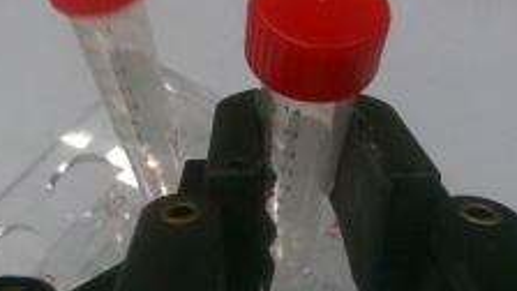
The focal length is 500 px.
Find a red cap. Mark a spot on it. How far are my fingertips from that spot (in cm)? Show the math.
Where the fingertips would meet: at (290, 137), depth ≈ 11.2 cm
Red cap: at (317, 1), depth ≈ 5.9 cm
Ahead = object depth − fingertip depth = 5.9 − 11.2 = -5.3 cm
Right of the fingertips ≈ -0.1 cm
Down from the fingertips ≈ -1.9 cm
Total distance = √(ahead² + right² + down²) = √((-5.3)² + (-0.1)² + (-1.9)²) = 5.6 cm
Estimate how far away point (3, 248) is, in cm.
19.2
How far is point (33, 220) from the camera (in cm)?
19.9
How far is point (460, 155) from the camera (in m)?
0.211
